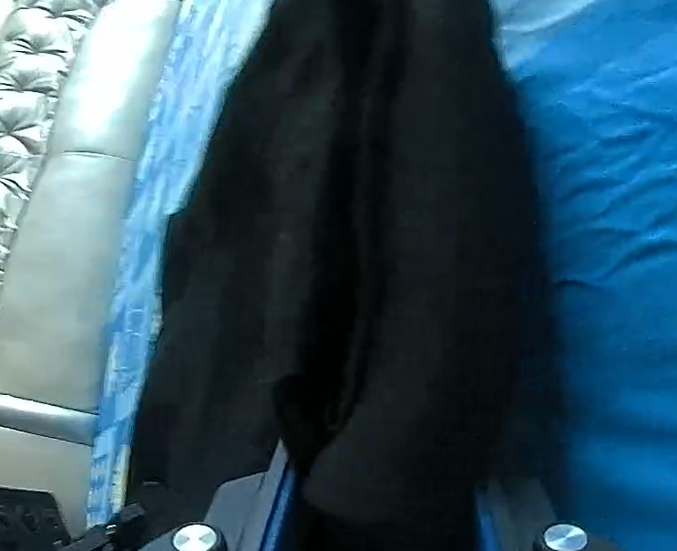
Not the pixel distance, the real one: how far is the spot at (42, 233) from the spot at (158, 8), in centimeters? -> about 75.6 centimeters
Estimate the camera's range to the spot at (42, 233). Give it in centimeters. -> about 119.0 centimeters
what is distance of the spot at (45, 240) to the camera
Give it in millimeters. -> about 1186 millimeters
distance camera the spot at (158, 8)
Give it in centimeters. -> about 146.7 centimeters
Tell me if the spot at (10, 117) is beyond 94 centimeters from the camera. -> yes
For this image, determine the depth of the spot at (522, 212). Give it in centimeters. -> about 12.4 centimeters
